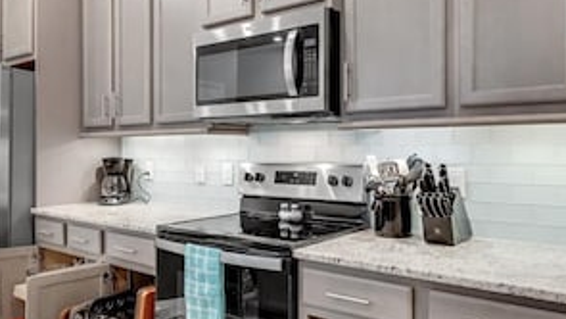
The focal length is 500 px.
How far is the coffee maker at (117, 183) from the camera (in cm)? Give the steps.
Endpoints: (115, 157), (115, 204)
Real span ≈ 32.0 cm
Apparent span = 204 - 157 = 47 px
Distance = focal length × real span / apparent span = 500 × 32.0 / 47 = 340.4 cm
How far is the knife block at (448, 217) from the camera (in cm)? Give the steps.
Endpoints: (440, 191), (449, 246)
Real span ≈ 19.9 cm
Apparent span = √((449 - 440)² + (246 - 191)²) = 56 px
Distance = focal length × real span / apparent span = 500 × 19.9 / 56 = 177.7 cm
